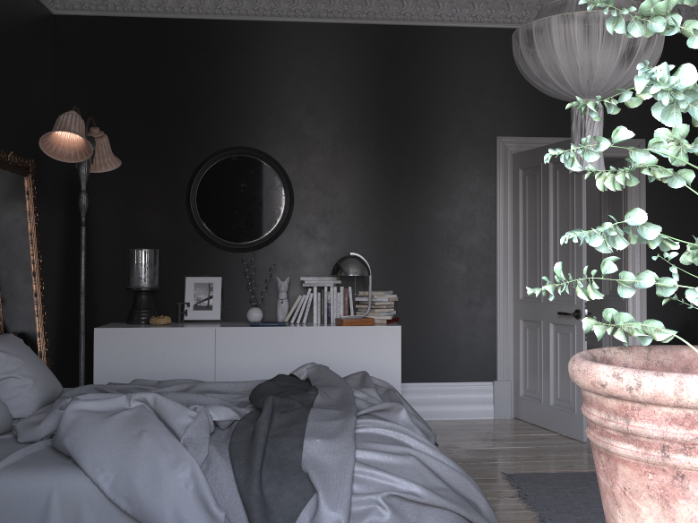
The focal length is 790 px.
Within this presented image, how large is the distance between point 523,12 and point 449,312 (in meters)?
2.79

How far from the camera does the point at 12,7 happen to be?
5969 millimetres

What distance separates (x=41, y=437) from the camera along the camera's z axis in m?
3.55

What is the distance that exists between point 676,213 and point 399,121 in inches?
106

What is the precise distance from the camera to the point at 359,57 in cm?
704

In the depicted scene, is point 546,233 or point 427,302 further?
point 427,302

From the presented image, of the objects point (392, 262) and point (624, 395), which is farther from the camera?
point (392, 262)

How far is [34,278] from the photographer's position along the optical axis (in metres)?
6.20

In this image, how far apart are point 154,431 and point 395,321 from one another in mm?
3685

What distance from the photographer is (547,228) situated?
6562 millimetres

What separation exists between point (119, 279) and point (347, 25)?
9.79 feet

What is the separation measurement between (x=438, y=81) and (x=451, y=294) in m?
1.92

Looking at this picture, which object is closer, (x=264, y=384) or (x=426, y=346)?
(x=264, y=384)

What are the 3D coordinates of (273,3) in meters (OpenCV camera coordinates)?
(-0.66, -2.27, 6.96)

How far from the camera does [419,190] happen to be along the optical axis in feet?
23.2

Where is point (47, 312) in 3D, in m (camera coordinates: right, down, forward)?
(-2.53, 0.43, 6.84)

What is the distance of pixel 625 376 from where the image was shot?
923mm

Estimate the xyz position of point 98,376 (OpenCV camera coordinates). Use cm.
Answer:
(-194, 89, 627)

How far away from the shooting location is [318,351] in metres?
6.36

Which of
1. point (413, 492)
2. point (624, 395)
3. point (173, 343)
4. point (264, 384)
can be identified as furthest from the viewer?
point (173, 343)

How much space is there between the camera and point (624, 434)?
3.12 ft

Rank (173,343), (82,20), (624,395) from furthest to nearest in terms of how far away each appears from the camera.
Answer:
(82,20) → (173,343) → (624,395)

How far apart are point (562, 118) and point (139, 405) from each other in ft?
16.3
